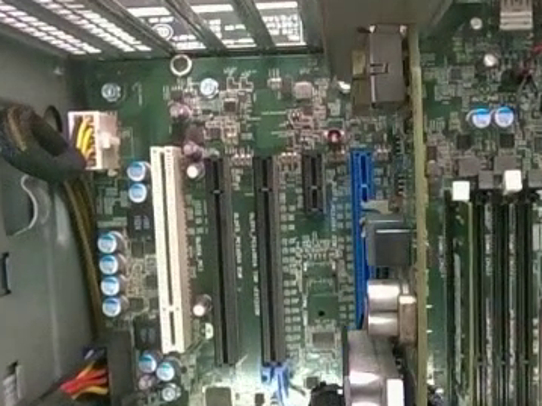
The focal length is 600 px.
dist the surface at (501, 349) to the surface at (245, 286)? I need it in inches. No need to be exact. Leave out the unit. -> 5
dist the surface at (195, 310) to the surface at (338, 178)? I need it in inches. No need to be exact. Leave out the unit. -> 3
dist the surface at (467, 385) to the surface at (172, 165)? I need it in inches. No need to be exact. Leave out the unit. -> 6
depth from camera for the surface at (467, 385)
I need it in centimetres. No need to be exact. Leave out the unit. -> 25
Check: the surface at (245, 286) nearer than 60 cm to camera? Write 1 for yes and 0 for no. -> 1
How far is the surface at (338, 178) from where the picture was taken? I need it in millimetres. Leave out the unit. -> 253
